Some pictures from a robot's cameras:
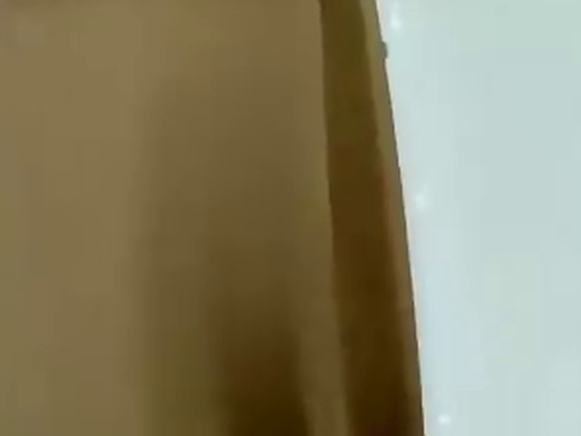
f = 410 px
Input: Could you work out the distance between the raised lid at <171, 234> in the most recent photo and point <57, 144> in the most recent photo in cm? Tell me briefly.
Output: About 6.7 cm apart.
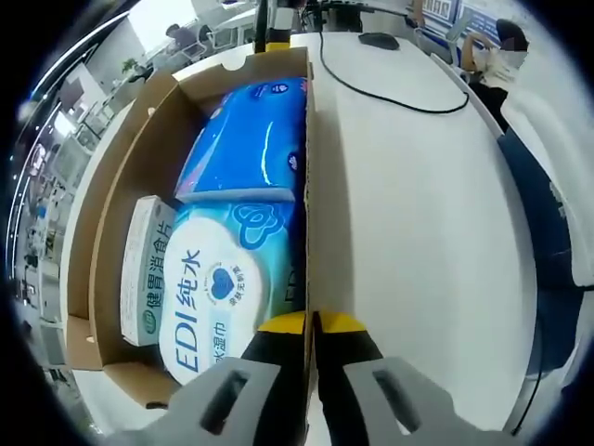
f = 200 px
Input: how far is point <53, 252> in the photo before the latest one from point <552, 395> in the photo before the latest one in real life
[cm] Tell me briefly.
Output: Roughly 21.7 cm.
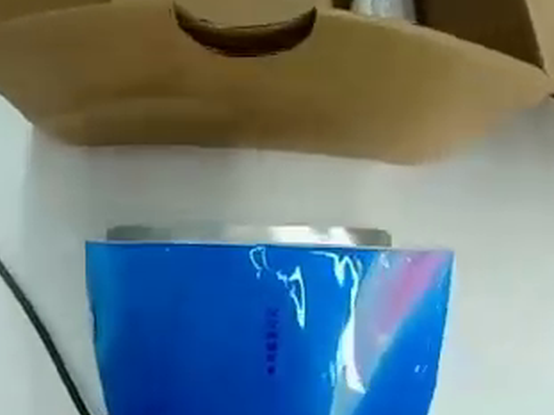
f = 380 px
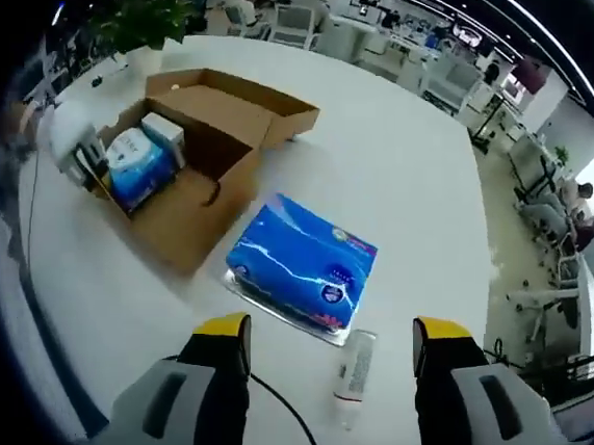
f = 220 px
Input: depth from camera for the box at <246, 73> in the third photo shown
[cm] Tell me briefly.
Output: 8.7 cm, roughly.
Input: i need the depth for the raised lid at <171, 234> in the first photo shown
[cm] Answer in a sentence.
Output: It's 13.6 cm away.
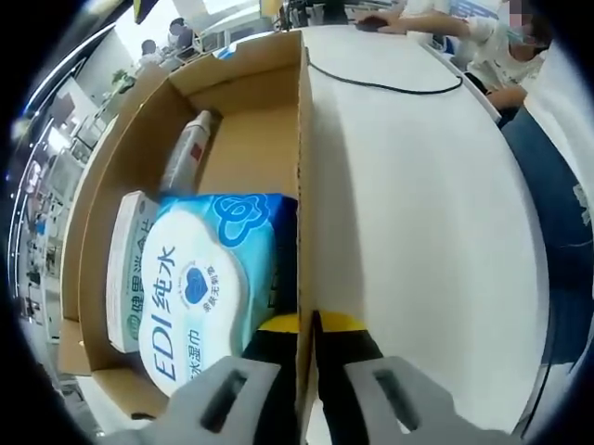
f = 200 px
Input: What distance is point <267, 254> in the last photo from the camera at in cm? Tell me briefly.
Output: Roughly 8.7 cm from the viewpoint.
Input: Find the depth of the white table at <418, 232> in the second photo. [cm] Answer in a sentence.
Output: Its depth is about 15.1 cm.
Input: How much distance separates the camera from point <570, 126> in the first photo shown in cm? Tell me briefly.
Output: Close to 17.6 cm.
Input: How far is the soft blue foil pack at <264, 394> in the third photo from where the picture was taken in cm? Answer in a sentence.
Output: Its depth is about 6.4 cm.
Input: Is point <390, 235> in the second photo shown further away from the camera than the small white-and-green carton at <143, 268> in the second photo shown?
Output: Yes
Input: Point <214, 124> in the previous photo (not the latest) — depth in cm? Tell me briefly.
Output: Somewhere near 26.0 cm.
